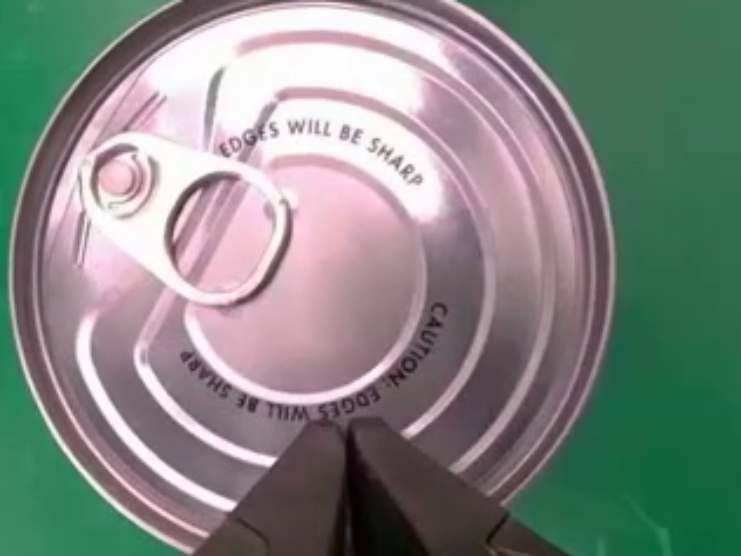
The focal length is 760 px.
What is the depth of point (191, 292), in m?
0.129
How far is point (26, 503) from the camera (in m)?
0.148
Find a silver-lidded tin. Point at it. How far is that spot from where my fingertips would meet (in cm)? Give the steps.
Where the fingertips would meet: at (346, 451), depth ≈ 11.0 cm
Silver-lidded tin: at (313, 240), depth ≈ 12.4 cm
Ahead = object depth - fingertip depth = 12.4 - 11.0 = 1.4 cm
Right of the fingertips ≈ -0.4 cm
Down from the fingertips ≈ -3.2 cm
Distance = sqrt(ahead^2 + right^2 + down^2) = sqrt(1.4^2 + (-0.4)^2 + (-3.2)^2) = 3.5 cm
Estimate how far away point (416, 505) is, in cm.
7.7
